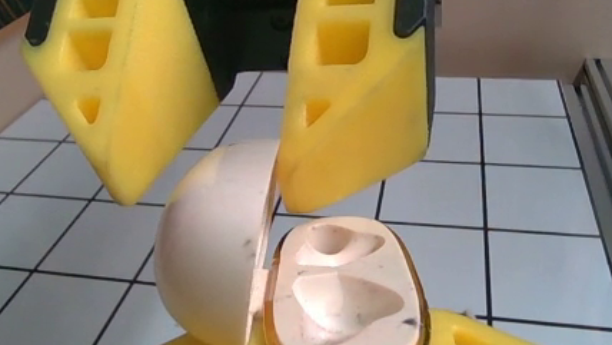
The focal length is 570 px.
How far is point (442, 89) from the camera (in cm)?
73.3
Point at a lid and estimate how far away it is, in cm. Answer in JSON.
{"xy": [215, 225], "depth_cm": 7.6}
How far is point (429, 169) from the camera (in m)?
0.592
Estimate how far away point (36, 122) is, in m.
0.735
